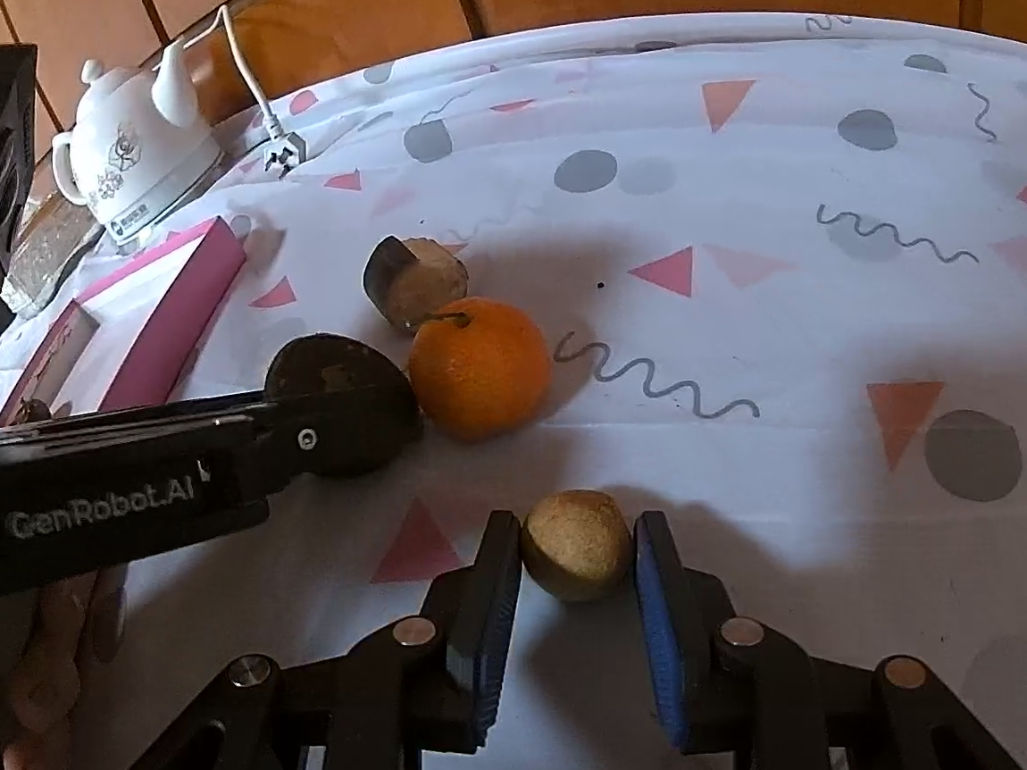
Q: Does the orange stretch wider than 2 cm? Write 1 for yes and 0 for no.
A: 1
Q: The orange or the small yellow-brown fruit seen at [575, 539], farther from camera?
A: the orange
